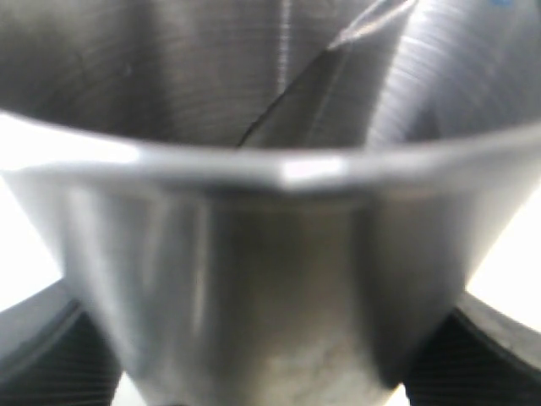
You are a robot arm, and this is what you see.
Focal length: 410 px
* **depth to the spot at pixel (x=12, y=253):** 341 millimeters
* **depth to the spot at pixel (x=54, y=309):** 76 millimeters
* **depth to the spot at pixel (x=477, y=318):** 78 millimeters
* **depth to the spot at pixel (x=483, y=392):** 76 millimeters
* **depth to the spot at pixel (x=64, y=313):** 76 millimeters
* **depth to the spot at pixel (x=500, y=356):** 69 millimeters
